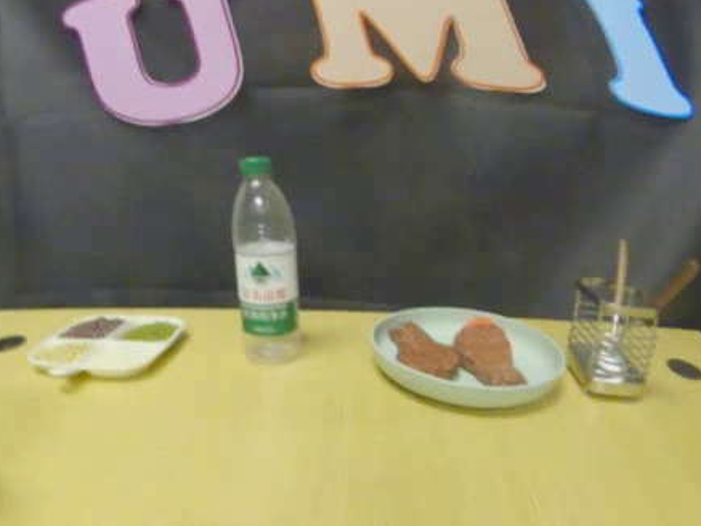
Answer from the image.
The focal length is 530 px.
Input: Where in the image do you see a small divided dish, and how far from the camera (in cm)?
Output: (106, 345), 54.4 cm
